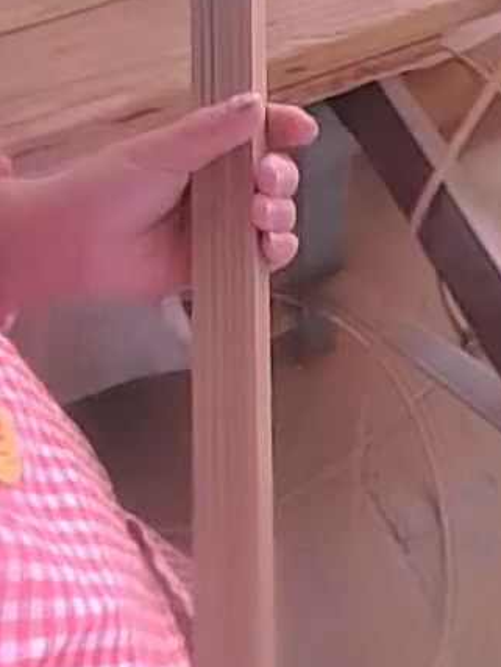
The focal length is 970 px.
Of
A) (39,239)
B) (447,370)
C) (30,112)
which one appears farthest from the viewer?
(447,370)

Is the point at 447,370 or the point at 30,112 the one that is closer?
the point at 30,112

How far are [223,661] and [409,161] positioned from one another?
48.1 centimetres

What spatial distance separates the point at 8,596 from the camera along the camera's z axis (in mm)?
258

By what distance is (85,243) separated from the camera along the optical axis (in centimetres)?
44.2

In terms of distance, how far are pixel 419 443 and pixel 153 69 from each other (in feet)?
2.869

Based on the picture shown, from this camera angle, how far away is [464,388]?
0.961 m

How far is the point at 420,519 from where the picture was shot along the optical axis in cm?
140.4

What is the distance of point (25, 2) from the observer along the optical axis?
2.518 feet

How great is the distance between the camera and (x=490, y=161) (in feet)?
5.393

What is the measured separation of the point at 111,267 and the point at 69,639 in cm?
20.4

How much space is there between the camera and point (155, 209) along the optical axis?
43.8 centimetres

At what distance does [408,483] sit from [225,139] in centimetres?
108.2

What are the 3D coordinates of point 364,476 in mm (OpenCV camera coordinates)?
(167, 206, 1424)

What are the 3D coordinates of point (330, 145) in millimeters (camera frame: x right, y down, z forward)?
(86, -203, 1025)

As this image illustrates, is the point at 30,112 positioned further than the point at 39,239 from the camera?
Yes

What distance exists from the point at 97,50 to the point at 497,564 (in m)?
0.963

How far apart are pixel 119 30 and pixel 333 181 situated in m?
0.382

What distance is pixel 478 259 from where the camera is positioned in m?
0.763

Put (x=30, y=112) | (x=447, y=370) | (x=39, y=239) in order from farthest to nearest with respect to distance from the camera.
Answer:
1. (x=447, y=370)
2. (x=30, y=112)
3. (x=39, y=239)

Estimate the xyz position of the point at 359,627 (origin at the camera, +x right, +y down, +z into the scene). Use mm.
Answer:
(127, 334, 1137)

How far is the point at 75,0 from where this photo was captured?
765 mm
